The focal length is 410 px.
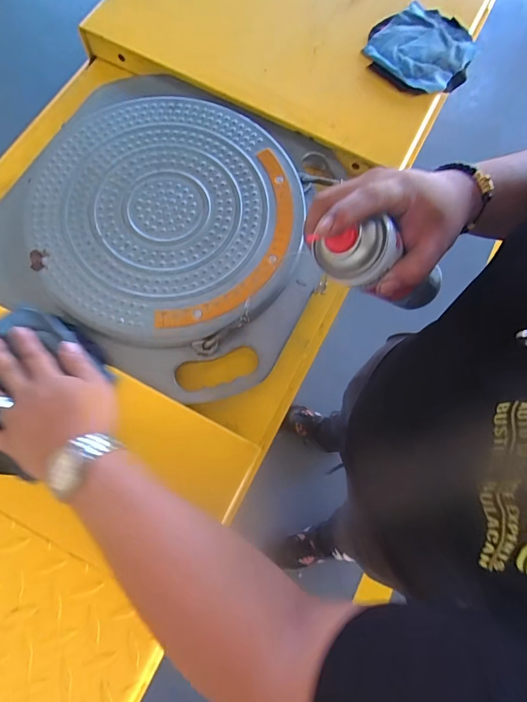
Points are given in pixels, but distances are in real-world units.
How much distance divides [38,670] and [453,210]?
524mm

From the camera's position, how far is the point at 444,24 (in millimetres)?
583

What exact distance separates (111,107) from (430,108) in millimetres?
423

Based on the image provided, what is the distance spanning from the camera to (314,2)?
23.20 inches

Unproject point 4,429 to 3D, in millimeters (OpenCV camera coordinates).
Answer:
(-251, 75, 398)

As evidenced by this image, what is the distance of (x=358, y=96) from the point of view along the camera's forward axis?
1.814ft

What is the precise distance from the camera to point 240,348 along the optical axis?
1.577ft

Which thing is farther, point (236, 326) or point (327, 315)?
point (327, 315)

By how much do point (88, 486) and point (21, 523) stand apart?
117mm

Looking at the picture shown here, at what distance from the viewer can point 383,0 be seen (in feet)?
1.990

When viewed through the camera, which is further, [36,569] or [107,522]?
[36,569]

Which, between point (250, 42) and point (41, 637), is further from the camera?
point (250, 42)

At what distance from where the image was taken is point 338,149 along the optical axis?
1.795 feet

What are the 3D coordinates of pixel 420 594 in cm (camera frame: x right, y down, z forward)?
(21.8, 33.7, 57.1)

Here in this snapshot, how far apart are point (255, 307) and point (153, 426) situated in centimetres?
17.1

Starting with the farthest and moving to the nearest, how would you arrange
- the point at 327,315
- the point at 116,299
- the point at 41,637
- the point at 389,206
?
1. the point at 327,315
2. the point at 116,299
3. the point at 41,637
4. the point at 389,206

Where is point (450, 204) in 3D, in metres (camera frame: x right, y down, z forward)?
(0.148, -0.116, 0.325)

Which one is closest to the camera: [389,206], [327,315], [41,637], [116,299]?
[389,206]

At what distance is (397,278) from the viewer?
0.322 meters

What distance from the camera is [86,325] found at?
456 millimetres

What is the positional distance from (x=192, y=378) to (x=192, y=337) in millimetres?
47

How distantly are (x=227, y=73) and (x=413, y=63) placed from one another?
25.7 cm

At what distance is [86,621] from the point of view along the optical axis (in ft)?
1.230
